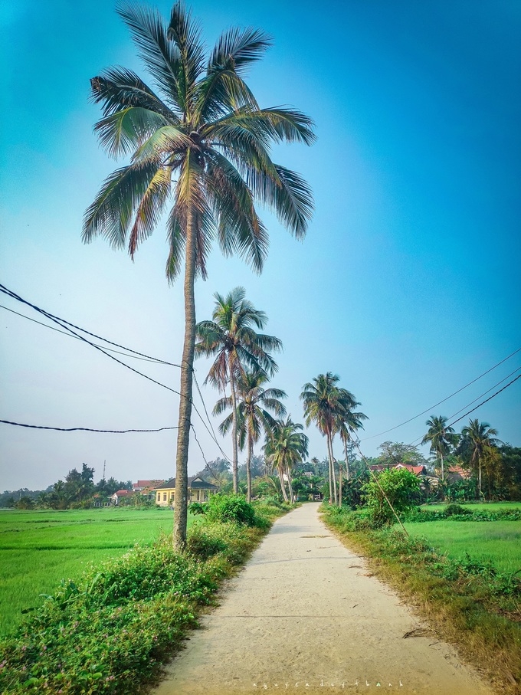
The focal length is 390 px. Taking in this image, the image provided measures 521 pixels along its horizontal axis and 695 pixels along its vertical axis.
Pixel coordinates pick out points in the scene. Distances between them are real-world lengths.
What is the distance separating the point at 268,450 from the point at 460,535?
3401 centimetres

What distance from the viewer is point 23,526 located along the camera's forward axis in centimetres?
1902

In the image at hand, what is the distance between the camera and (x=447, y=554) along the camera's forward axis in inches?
321

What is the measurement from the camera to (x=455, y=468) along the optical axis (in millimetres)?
68562

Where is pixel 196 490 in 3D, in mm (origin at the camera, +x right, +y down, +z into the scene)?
(-8813, 19737, 53688)

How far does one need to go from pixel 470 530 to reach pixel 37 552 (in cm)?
1604

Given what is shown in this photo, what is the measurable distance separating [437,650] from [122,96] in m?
10.9

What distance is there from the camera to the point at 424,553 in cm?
777

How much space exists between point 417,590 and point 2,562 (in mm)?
9735

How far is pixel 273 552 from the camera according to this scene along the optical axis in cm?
1025

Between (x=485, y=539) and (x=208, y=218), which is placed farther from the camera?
(x=485, y=539)

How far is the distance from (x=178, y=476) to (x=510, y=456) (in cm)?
4320

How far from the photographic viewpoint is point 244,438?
24.7 m

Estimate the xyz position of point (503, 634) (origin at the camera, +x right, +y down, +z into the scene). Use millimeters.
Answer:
(2242, 2641, 3592)

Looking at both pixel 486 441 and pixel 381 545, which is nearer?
pixel 381 545

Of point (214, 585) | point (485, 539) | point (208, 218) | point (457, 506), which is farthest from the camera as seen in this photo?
point (457, 506)

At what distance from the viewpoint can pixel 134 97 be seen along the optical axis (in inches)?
348

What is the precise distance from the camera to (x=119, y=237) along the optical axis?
9617 mm

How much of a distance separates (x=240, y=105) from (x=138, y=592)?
9592mm

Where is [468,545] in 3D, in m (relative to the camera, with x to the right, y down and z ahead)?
(6.25, 5.94, 11.71)

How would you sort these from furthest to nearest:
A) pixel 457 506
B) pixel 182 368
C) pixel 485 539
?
pixel 457 506 → pixel 485 539 → pixel 182 368

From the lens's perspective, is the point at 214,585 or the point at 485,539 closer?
the point at 214,585

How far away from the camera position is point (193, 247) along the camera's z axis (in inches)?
353
